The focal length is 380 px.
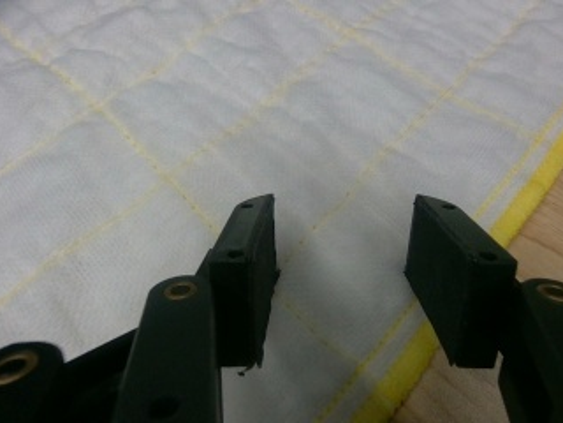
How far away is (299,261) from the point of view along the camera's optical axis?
0.113 metres

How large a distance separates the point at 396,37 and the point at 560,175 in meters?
0.084

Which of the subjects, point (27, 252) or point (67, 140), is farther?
point (67, 140)

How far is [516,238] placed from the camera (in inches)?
4.40

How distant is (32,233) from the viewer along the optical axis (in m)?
0.124

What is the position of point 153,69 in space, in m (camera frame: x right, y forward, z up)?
(-0.051, 0.157, 0.057)

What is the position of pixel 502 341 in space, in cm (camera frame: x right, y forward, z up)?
(4.1, 6.8, -2.4)

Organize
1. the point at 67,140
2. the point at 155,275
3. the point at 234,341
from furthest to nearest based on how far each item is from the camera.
1. the point at 67,140
2. the point at 155,275
3. the point at 234,341

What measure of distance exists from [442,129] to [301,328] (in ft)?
0.281

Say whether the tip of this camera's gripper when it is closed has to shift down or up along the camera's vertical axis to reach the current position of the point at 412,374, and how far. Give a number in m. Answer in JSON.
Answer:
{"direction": "down", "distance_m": 0.036}

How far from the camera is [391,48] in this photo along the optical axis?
0.510 feet

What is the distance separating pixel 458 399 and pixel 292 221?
0.215ft

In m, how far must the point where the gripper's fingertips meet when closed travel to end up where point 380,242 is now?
0.015

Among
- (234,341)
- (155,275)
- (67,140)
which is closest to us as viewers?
(234,341)

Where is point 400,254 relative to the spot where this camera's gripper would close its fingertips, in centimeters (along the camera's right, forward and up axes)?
(2.0, 0.1, -0.6)

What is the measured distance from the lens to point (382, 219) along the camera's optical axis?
4.63 inches

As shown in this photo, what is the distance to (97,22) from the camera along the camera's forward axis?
0.175 m

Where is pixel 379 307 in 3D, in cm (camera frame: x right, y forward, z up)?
(2.7, 10.5, -2.7)

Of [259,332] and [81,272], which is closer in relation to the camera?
[259,332]

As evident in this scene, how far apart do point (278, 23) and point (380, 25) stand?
0.146ft

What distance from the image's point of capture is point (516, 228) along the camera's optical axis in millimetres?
113

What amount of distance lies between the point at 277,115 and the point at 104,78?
0.239 feet

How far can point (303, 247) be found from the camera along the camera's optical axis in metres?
0.115

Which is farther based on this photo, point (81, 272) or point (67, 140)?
point (67, 140)

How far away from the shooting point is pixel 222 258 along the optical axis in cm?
7.0

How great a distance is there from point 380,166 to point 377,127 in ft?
0.056

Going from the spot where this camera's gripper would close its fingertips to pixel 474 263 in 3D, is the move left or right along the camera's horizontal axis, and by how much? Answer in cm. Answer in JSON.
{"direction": "right", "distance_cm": 1.8}
